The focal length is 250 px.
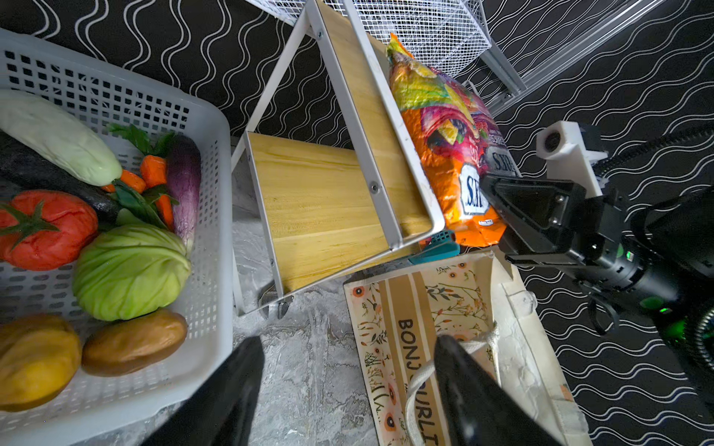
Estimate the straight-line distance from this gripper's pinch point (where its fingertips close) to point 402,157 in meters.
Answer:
0.13

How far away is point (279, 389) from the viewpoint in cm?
37.7

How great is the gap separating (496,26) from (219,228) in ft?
2.00

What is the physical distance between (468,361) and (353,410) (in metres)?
0.46

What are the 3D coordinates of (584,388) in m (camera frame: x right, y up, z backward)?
(0.557, -0.400, -0.595)

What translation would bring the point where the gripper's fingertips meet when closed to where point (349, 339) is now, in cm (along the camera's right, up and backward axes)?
(-0.3, -18.8, -39.4)

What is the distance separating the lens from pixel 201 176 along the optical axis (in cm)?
36.8

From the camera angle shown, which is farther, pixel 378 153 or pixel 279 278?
pixel 279 278

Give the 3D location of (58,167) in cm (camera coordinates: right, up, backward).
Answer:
(-32.4, 4.3, -27.6)

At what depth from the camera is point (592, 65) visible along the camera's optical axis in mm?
593

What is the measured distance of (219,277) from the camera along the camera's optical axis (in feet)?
0.95

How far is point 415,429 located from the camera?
35.6cm

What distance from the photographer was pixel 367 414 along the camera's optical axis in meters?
0.45

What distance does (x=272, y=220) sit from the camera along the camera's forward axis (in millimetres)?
296

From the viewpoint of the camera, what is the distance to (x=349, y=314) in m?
0.51

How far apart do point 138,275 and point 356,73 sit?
0.921 feet

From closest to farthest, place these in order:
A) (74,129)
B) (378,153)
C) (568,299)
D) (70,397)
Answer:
1. (378,153)
2. (70,397)
3. (74,129)
4. (568,299)

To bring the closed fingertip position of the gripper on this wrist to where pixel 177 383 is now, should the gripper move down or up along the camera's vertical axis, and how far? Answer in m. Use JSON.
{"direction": "down", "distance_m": 0.103}

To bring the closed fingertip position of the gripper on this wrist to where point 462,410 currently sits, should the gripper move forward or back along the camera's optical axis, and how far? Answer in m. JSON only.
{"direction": "back", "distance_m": 0.017}

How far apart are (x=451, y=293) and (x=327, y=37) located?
0.36 metres

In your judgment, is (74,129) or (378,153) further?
(74,129)

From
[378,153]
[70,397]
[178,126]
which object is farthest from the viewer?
[178,126]

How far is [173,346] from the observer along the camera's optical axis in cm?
27.3

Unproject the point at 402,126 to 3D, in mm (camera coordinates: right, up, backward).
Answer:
(34, 51, -164)

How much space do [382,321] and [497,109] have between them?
2.150 ft

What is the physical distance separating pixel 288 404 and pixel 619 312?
1.384 feet

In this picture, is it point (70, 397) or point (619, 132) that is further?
point (619, 132)
